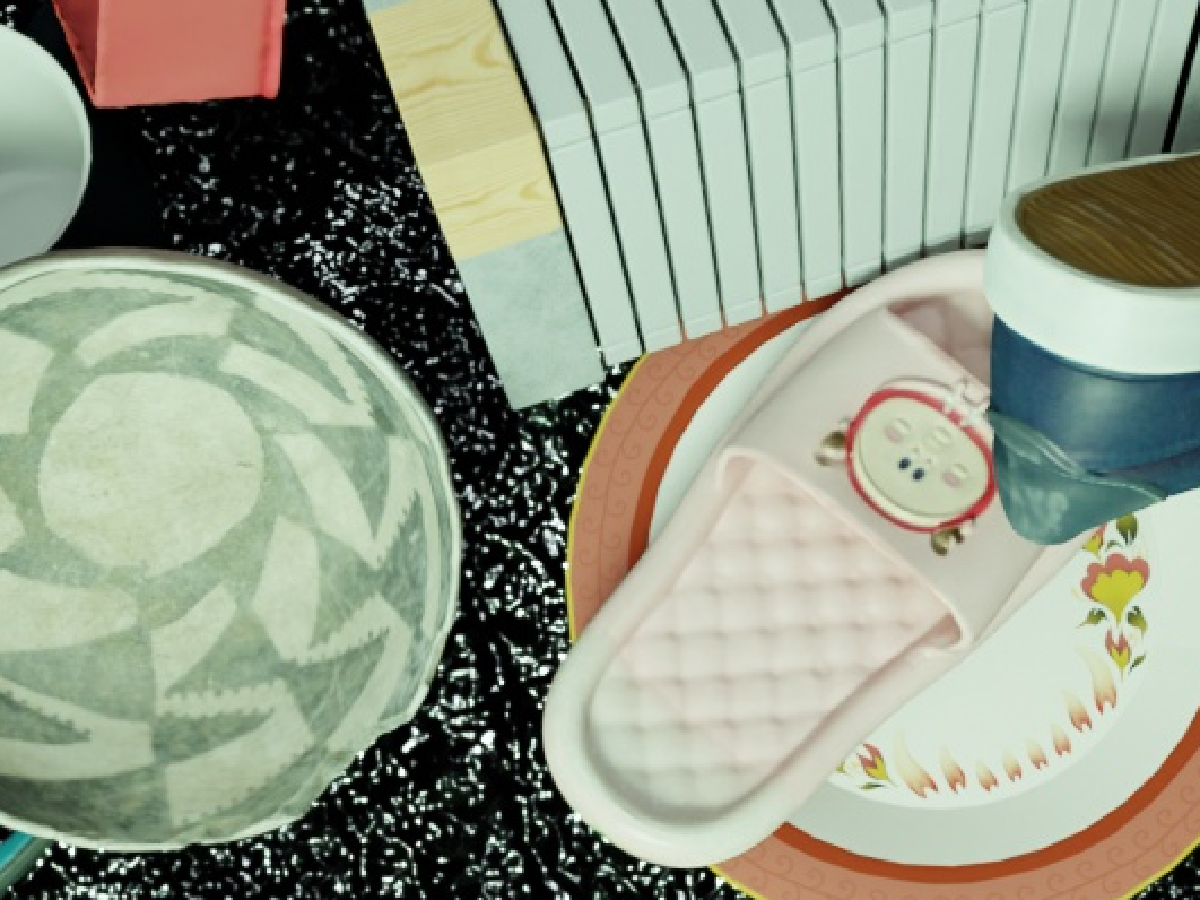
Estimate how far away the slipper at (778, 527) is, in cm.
61.1
